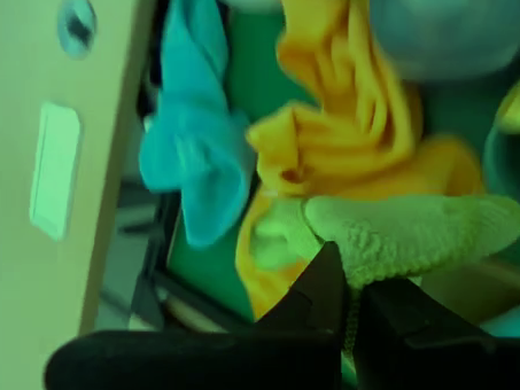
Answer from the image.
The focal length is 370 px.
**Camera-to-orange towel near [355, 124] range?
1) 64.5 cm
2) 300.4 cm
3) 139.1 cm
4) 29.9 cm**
4)

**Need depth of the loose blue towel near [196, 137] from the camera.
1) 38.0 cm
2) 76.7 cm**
1)

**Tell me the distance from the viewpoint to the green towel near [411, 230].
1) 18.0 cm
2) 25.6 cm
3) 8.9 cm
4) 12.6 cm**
3)

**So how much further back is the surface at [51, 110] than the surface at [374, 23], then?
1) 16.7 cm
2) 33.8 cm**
2)

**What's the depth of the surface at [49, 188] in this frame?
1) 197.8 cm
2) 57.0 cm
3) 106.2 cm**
2)

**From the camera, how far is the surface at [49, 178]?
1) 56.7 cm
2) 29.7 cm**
1)

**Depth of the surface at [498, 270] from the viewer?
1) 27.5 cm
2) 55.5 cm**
1)

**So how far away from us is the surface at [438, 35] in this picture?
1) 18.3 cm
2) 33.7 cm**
1)

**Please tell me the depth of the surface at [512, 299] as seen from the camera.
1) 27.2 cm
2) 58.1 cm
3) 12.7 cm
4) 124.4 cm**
1)

